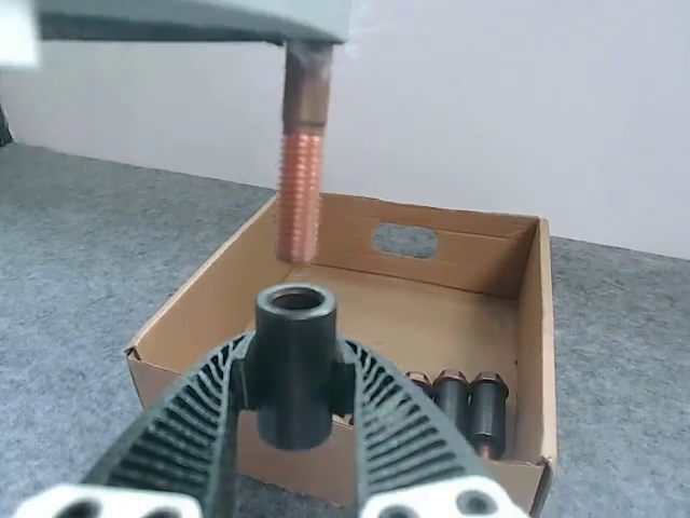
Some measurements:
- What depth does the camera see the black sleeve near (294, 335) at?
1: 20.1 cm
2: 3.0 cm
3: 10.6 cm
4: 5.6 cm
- 3: 10.6 cm
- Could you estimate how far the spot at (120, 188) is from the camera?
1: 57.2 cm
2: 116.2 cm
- 1: 57.2 cm
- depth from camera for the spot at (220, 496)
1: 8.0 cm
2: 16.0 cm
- 1: 8.0 cm
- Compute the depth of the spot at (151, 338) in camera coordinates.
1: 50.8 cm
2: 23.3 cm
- 2: 23.3 cm
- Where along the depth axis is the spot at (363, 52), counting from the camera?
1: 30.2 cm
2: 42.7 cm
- 2: 42.7 cm
